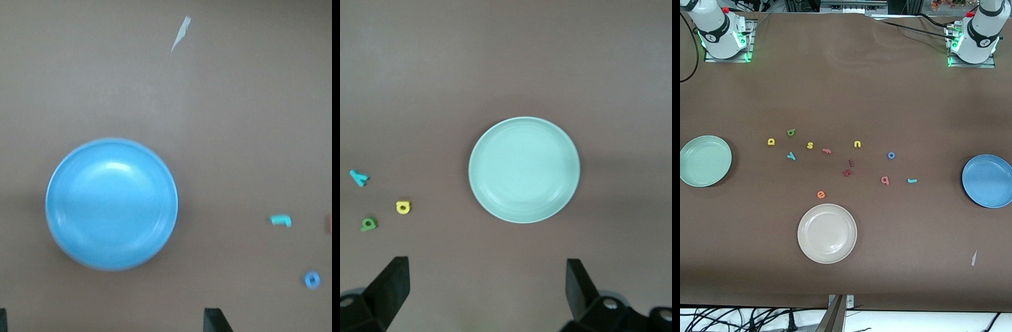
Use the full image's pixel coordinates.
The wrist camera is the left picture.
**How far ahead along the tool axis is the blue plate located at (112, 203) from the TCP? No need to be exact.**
353 mm.

